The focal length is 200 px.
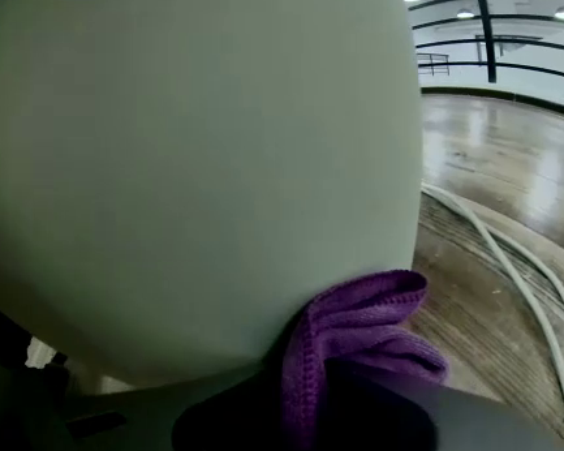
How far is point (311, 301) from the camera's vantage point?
10.0cm

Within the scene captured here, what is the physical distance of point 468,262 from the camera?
0.144 metres

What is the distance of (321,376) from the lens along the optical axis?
2.92 inches

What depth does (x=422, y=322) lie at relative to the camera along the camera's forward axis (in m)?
0.128

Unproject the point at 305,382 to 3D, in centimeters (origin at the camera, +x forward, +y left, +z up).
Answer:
(7.2, -0.9, -7.1)

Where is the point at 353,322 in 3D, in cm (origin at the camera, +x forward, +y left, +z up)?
(10.1, -4.2, -5.6)

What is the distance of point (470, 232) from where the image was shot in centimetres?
16.9

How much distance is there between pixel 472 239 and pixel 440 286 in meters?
0.079

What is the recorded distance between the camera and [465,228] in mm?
177

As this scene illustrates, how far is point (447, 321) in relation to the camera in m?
0.116

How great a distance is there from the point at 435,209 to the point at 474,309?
0.510ft

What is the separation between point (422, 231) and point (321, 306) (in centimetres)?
18.9

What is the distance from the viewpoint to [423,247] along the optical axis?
187 mm

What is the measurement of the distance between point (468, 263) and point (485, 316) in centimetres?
6.0
